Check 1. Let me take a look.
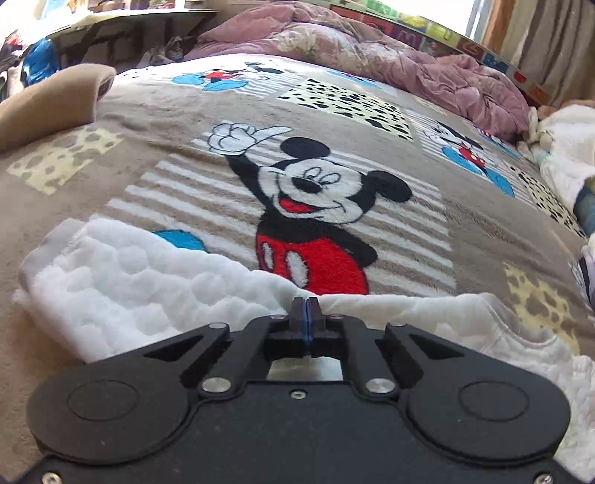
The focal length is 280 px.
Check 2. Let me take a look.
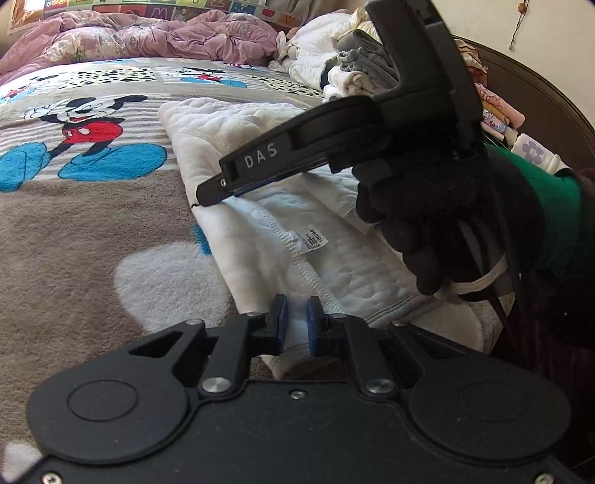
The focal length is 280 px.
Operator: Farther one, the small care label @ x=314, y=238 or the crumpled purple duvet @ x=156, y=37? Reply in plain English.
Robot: The crumpled purple duvet is further away.
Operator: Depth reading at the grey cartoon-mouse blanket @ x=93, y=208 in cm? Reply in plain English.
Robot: 15.9 cm or so.
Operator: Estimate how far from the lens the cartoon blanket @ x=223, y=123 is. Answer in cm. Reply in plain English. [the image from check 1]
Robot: 33.4 cm from the camera.
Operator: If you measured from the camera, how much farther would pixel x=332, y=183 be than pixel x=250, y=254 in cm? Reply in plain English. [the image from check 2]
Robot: Around 6.9 cm, I think.
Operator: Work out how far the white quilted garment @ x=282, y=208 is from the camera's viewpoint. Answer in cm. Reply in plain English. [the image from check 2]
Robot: Around 20.5 cm.
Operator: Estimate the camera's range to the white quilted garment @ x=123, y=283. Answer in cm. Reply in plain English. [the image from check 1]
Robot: The white quilted garment @ x=123, y=283 sits about 12.6 cm away.
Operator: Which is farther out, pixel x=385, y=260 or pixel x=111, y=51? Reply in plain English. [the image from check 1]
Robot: I think pixel x=111, y=51.
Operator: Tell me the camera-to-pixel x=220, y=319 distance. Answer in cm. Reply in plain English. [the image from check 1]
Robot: Somewhere near 12.9 cm.
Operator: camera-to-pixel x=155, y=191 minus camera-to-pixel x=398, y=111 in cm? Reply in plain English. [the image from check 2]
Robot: 10.5 cm, approximately.
